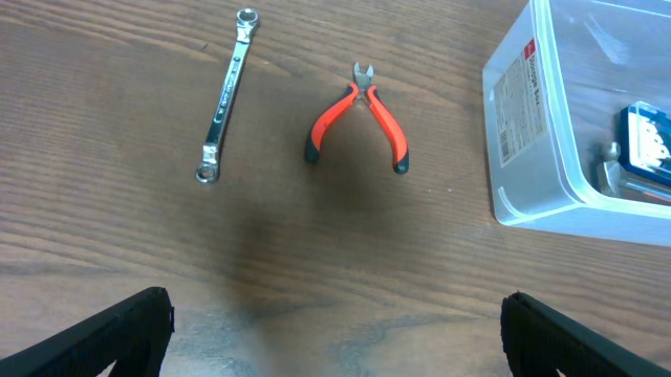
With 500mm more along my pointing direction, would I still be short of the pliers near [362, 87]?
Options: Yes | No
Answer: No
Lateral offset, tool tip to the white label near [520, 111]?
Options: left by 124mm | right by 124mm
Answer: right by 124mm
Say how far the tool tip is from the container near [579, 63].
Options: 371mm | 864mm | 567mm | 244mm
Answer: 371mm
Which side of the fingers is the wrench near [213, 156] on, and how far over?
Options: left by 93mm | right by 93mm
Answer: left by 93mm
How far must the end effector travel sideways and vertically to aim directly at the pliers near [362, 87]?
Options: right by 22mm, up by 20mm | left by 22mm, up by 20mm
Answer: right by 22mm, up by 20mm
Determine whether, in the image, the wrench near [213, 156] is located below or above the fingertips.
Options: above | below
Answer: above
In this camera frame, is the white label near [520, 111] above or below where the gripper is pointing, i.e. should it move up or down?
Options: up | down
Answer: up
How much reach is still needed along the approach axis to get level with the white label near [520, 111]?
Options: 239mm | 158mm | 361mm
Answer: 158mm
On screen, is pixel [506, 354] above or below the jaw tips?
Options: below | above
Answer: below
